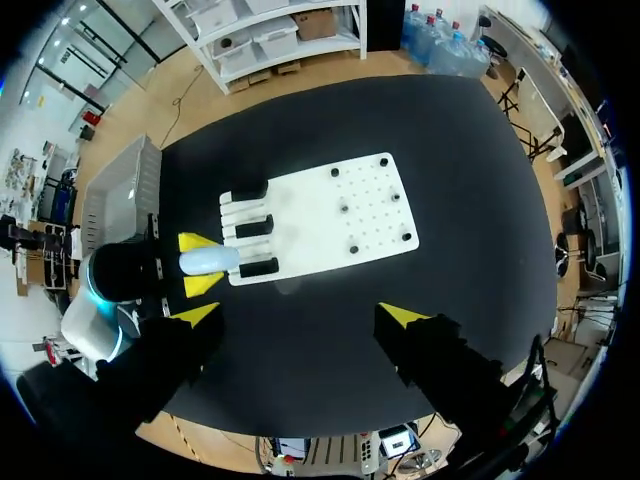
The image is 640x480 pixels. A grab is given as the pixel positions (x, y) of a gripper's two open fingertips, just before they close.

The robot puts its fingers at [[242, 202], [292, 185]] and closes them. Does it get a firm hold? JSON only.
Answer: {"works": false, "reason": "finger_hits_object"}

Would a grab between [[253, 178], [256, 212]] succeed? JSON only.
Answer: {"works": true}

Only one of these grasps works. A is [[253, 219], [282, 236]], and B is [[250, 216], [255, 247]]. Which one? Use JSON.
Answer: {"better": "B", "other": "slips"}

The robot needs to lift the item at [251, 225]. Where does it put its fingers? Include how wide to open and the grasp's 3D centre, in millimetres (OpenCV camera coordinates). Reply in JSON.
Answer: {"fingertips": [[257, 217], [261, 243]], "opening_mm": 41, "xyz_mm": [-72, -5, 312]}

